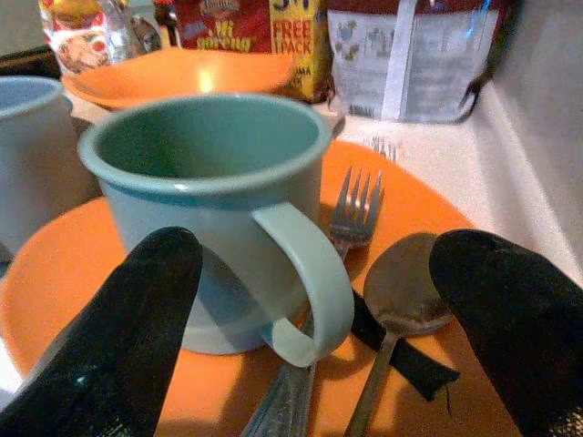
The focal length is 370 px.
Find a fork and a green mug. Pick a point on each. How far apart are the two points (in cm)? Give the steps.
Fork: pixel (351, 213), depth ≈ 21.1 cm
Green mug: pixel (213, 209), depth ≈ 10.0 cm
Difference across the image ≈ 5.6 cm
Depth difference = 21.1 - 10.0 = 11.1 cm
Total distance = sqrt(difference across the image^2 + depth difference^2) = sqrt(5.6^2 + 11.1^2) = 12.4 cm
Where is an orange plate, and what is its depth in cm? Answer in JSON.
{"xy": [54, 273], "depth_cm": 16.9}
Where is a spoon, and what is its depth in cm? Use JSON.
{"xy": [396, 300], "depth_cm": 15.2}
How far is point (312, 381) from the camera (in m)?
0.128
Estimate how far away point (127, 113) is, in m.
0.140
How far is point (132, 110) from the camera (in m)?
0.143
